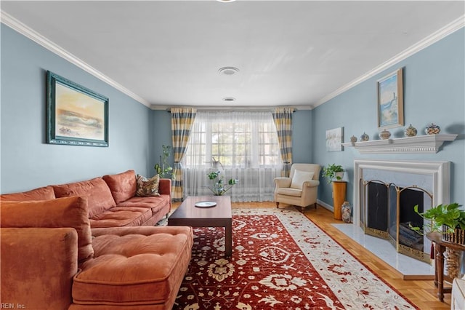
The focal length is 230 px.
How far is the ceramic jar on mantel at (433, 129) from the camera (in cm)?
229.9
